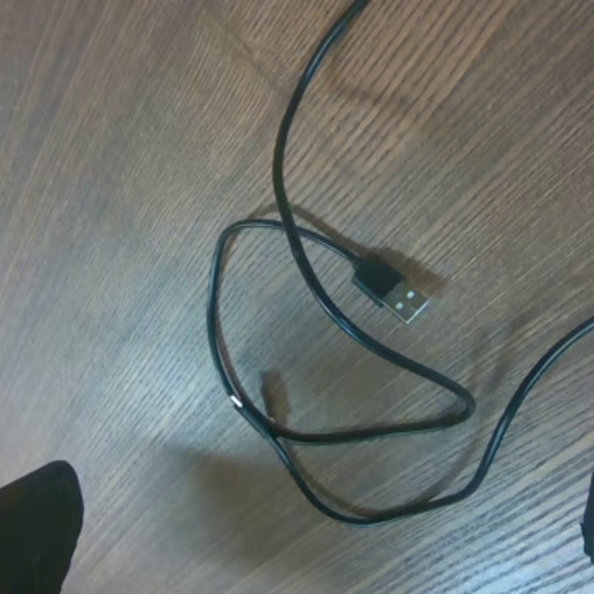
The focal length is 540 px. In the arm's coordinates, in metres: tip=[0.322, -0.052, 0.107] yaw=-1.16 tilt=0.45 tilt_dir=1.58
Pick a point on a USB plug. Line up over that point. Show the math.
USB plug: at (381, 281)
Going straight down, the gripper lands at: (471, 315)
Offset right in the image ≈ -0.032 m
Offset up in the image ≈ 0.012 m
Image right, in the arm's axes = (cos(yaw), sin(yaw)) = (cos(-1.16), sin(-1.16)) = (0.399, -0.917)
Image up, in the arm's axes = (-sin(yaw), cos(yaw)) = (0.917, 0.399)
Move = offset right × image right + offset up × image up = -0.032 × (0.399, -0.917) + 0.012 × (0.917, 0.399) = (-0.002, 0.034) m
New position = tip + move = (0.322, -0.052) + (-0.002, 0.034) = (0.320, -0.018) m
Length of the move = √((-0.002)² + 0.034²) = 0.034 m
Lined up to begin with (within 0.02 m)? 0.034 ≥ 0.02, so no
